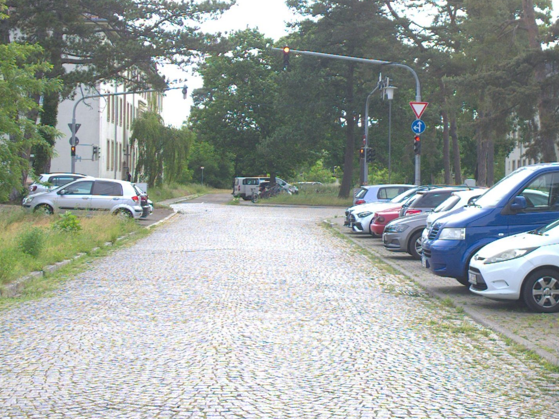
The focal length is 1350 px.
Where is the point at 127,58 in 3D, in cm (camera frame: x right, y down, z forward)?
(-689, -682, 6117)

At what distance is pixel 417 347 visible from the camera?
509 inches

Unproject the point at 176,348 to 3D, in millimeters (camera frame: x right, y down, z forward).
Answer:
(-927, 1245, 12175)

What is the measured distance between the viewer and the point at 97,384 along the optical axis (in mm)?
10057

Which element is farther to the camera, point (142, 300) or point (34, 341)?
point (142, 300)

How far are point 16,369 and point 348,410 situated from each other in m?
3.25

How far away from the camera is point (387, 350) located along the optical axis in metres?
12.4

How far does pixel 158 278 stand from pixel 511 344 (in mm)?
7928

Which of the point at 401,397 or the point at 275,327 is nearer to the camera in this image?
the point at 401,397

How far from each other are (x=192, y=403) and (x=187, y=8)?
179ft

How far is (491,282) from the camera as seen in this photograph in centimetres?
1751

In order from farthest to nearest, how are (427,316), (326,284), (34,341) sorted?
(326,284) > (427,316) > (34,341)

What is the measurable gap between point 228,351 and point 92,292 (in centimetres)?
716

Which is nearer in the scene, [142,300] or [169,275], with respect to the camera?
[142,300]

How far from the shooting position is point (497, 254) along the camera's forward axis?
17531mm

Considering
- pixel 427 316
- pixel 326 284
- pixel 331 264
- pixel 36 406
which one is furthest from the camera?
pixel 331 264

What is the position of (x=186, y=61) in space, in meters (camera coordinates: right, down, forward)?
(-4.14, -6.53, 59.94)

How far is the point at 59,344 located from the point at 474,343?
14.1ft

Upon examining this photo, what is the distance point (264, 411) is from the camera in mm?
8923

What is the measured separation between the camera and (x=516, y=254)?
56.6ft

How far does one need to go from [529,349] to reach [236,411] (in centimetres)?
527

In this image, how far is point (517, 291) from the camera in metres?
17.1

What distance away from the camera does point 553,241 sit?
56.2 feet
